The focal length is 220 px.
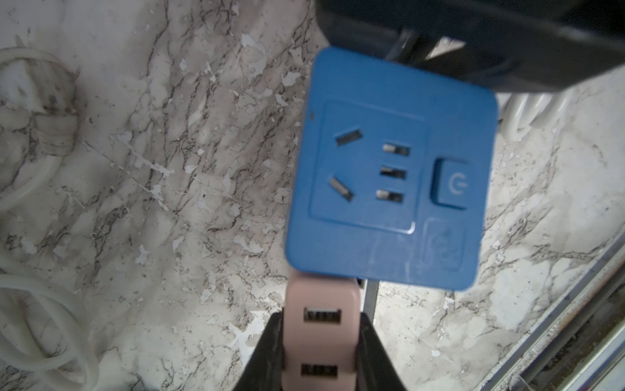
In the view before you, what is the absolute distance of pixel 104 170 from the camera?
0.159m

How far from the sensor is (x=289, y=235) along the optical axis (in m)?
0.065

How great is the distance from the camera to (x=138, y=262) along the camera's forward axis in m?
0.167

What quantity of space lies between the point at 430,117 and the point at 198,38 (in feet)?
0.541

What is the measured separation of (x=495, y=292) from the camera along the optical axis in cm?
17.7

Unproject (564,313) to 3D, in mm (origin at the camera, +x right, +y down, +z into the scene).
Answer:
(208, 89, 182)

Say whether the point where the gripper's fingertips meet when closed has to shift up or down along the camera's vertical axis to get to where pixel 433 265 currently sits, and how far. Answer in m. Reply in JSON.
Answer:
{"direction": "up", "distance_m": 0.032}

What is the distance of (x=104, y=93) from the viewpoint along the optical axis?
0.154m

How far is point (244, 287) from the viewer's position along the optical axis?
0.171 meters

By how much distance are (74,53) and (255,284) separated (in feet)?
0.648

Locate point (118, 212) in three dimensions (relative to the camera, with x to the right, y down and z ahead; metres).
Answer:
(-0.147, 0.009, 0.163)

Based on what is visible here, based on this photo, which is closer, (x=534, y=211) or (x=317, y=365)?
(x=317, y=365)

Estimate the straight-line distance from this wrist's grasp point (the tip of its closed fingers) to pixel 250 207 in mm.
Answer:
96

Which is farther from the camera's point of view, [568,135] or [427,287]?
[568,135]

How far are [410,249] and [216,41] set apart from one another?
0.174 meters

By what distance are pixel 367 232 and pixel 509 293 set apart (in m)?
0.192

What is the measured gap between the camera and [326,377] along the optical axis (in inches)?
2.94

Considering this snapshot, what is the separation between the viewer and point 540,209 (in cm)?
17.0

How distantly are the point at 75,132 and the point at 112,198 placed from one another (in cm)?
4.8

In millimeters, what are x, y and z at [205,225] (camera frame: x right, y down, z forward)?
(-82, 19, 165)

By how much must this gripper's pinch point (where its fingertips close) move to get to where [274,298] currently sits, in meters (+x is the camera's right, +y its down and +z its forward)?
(-0.032, 0.023, 0.077)

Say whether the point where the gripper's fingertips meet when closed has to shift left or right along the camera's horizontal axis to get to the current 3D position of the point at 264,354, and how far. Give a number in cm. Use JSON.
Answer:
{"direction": "left", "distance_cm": 1.6}

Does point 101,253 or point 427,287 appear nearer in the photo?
point 427,287

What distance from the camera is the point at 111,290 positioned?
16.9 centimetres

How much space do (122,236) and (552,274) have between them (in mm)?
338
